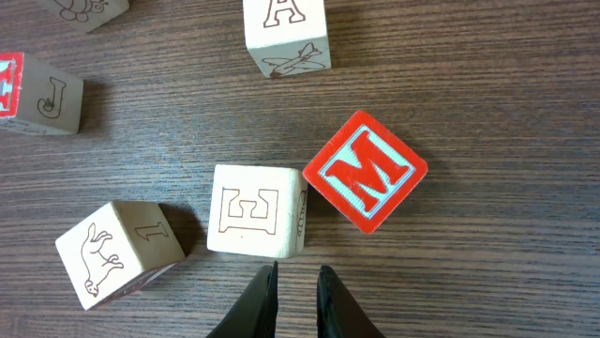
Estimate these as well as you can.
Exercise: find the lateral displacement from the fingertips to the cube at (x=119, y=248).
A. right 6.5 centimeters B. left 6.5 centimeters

B

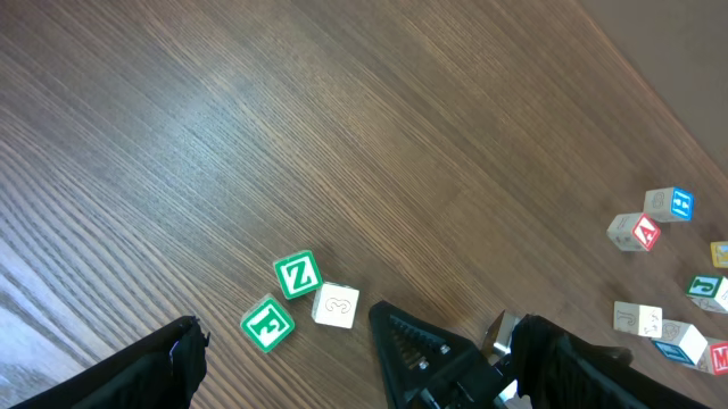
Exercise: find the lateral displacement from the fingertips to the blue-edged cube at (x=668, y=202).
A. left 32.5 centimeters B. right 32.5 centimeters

B

